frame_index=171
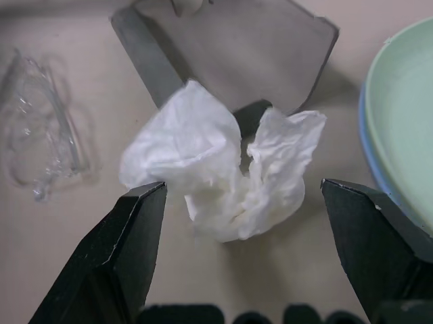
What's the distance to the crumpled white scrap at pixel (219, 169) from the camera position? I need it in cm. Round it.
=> 10cm
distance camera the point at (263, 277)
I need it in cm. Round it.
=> 12cm
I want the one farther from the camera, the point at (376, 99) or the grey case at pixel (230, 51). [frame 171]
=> The grey case at pixel (230, 51)
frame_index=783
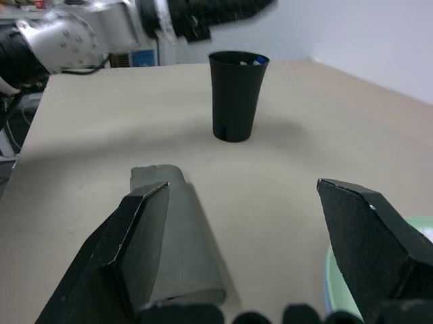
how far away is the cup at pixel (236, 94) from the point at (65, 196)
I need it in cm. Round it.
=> 22cm
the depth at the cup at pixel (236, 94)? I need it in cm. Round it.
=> 33cm
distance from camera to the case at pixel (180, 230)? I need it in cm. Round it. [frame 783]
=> 22cm
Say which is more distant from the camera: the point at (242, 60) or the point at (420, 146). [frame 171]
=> The point at (242, 60)
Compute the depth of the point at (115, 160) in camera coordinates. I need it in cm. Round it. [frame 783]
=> 33cm
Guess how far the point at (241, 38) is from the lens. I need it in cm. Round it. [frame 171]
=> 21cm
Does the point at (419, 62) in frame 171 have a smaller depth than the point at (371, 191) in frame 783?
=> No
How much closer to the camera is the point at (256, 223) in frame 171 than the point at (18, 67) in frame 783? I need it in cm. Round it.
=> 15cm
